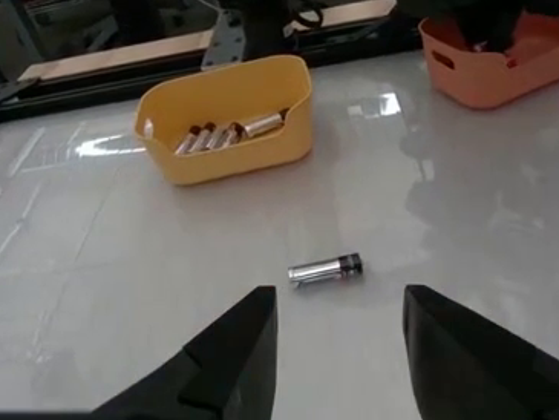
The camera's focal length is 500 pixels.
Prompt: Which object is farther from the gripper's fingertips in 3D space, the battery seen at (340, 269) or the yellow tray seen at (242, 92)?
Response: the yellow tray

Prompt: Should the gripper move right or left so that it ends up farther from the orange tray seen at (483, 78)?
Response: left

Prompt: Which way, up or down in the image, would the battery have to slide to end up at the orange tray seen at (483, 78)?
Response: up

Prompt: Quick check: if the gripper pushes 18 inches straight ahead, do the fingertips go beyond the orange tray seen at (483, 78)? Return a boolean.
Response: true

